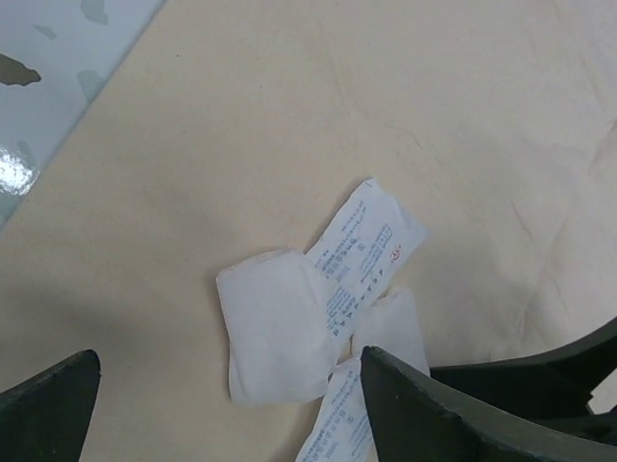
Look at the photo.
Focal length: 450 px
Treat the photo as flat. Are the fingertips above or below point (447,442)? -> In the photo, the fingertips are above point (447,442).
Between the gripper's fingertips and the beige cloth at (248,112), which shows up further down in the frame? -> The gripper's fingertips are further down in the frame.
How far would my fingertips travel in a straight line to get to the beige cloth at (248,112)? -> The beige cloth is 12.7 cm away.
